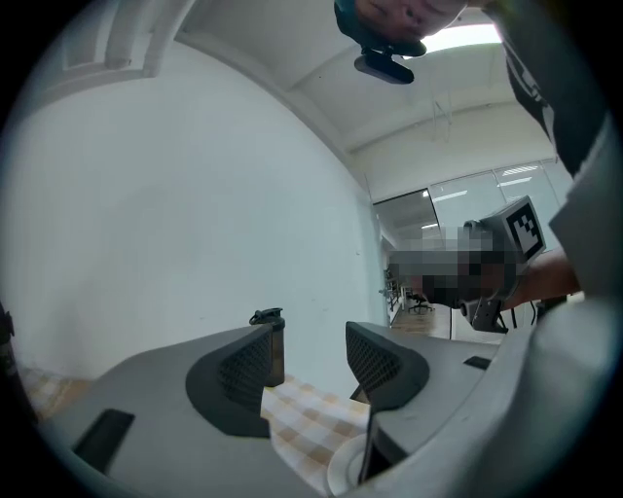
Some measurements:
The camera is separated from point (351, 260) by 1323 mm.
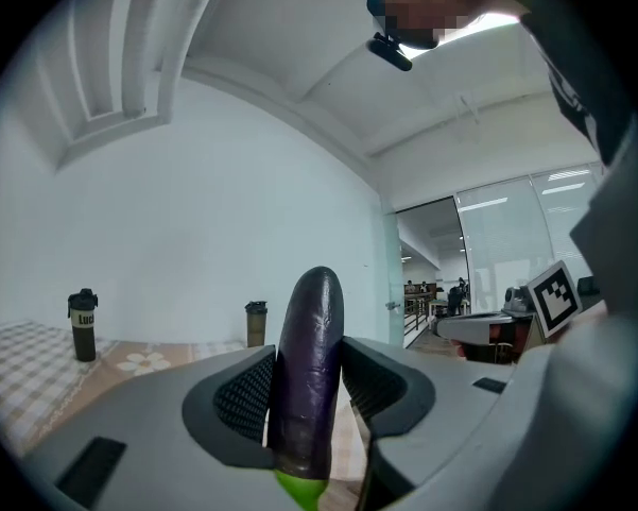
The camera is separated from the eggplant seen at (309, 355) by 91 mm.
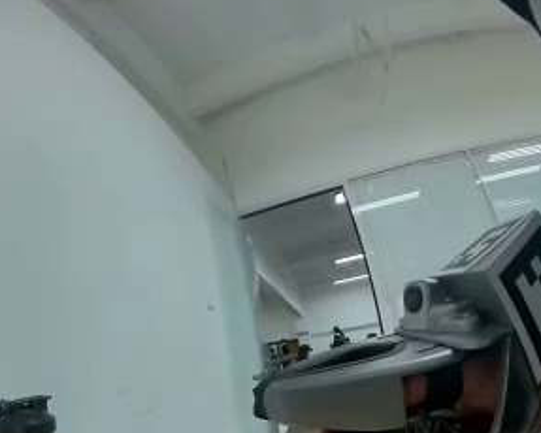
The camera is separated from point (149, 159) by 1303 mm.
